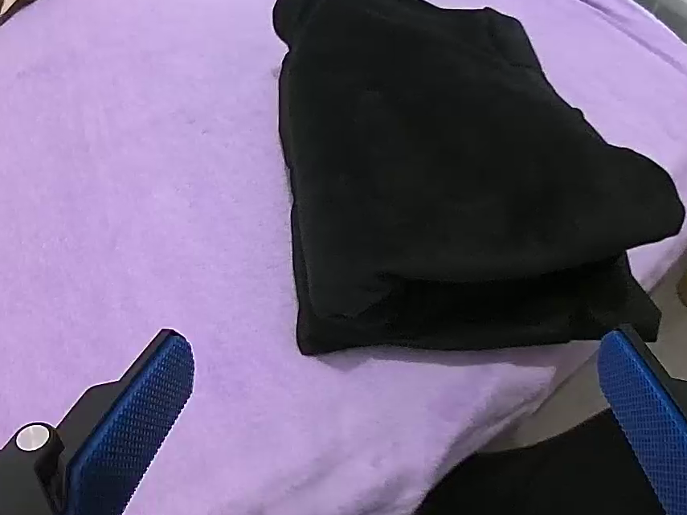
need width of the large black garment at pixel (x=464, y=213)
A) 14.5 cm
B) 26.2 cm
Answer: B
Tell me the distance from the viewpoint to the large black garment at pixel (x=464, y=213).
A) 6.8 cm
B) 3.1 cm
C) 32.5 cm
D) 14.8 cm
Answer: C
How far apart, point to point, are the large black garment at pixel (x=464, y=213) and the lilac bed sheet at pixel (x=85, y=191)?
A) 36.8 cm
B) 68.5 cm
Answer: A
